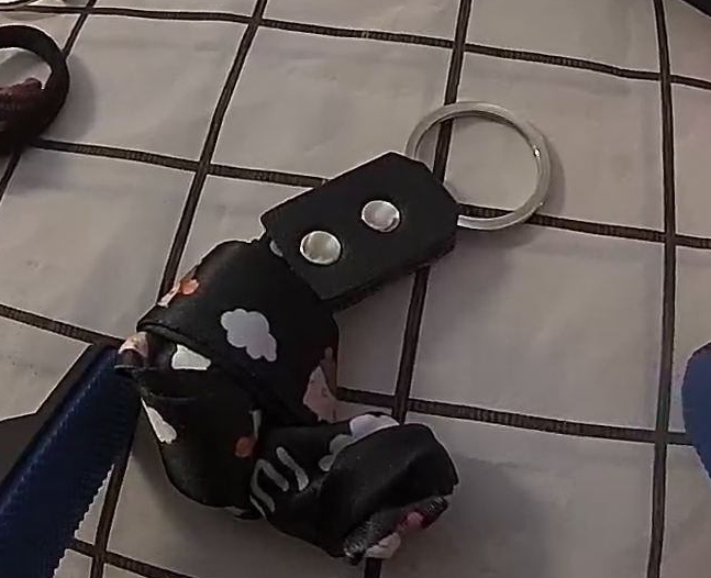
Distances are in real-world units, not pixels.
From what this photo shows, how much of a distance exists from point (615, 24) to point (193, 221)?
4.12 inches

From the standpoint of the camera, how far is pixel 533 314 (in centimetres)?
12.0

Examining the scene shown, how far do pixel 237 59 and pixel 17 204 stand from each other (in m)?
0.059

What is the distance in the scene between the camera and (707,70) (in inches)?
5.31

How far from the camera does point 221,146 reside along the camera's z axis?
0.136 meters

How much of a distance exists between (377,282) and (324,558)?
0.049 metres

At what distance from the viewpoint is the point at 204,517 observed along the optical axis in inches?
4.39

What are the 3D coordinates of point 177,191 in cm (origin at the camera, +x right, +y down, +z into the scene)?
(-3.6, -1.9, 13.3)

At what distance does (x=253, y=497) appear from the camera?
0.100 m

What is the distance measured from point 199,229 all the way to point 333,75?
4.4 cm

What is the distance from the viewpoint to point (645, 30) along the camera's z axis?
0.140 meters

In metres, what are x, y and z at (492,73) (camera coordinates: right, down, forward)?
(0.029, -0.046, 0.138)

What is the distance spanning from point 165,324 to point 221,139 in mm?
51

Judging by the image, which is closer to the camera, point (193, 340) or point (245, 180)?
point (193, 340)

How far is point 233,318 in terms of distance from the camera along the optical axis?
4.01 inches

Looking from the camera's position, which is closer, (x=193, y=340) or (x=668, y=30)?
(x=193, y=340)

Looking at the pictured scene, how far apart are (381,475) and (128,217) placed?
7.4 centimetres

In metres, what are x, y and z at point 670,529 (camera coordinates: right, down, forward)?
(0.053, 0.044, 0.105)

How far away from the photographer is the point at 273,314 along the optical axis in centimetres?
10.5

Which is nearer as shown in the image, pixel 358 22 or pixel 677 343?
pixel 677 343

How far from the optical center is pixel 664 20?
14.1 centimetres
